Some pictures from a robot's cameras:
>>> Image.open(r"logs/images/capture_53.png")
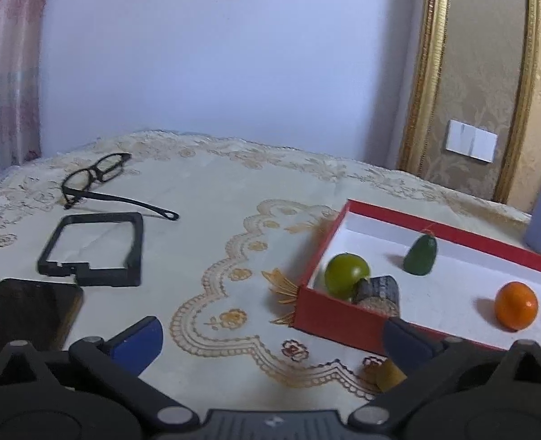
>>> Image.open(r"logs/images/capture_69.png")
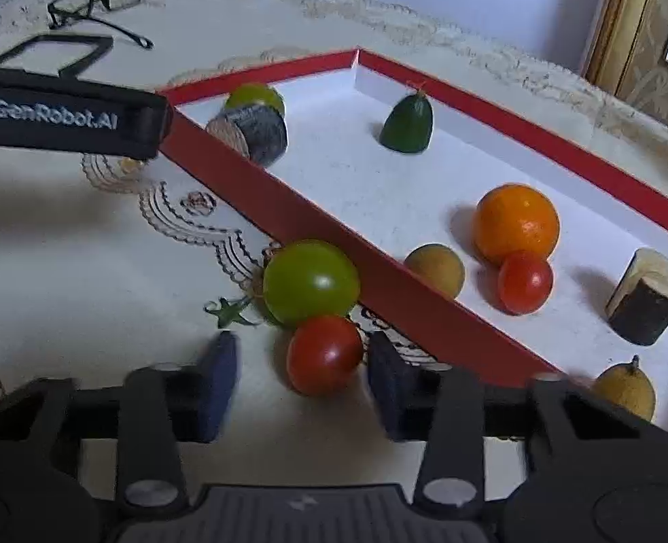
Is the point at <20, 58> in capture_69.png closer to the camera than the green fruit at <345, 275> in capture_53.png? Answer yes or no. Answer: No
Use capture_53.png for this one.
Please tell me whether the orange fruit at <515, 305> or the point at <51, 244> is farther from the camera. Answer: The point at <51, 244>
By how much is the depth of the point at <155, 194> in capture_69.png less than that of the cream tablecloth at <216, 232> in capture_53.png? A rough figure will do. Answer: 9 cm
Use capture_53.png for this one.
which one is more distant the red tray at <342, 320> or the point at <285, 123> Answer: The point at <285, 123>
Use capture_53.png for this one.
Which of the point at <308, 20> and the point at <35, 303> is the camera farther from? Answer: The point at <308, 20>
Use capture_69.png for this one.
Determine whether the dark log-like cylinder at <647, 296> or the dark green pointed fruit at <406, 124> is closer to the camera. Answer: The dark log-like cylinder
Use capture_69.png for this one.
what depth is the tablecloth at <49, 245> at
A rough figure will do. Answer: Roughly 20 cm
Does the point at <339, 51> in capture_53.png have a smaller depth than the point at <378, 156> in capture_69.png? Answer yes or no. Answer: No
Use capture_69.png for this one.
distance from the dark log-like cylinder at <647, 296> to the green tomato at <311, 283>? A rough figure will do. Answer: Roughly 15 cm
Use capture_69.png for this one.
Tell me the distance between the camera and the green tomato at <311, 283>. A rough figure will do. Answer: Roughly 18 cm
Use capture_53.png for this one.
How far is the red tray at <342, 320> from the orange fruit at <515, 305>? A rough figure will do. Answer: Roughly 16 cm
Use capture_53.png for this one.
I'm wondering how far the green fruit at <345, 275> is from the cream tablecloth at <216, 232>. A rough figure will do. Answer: Roughly 14 cm
